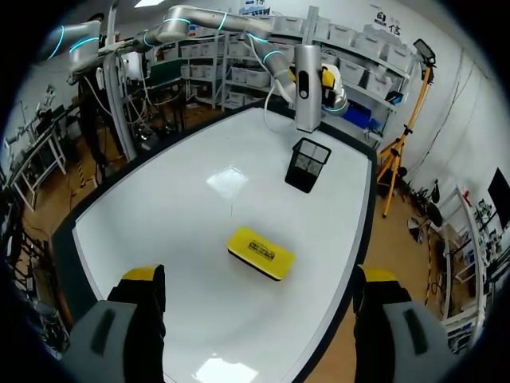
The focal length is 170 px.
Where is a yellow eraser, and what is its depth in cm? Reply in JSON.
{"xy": [264, 255], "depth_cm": 26.0}
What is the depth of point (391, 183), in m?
1.341
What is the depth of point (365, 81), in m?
1.204
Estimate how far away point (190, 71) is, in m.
2.206
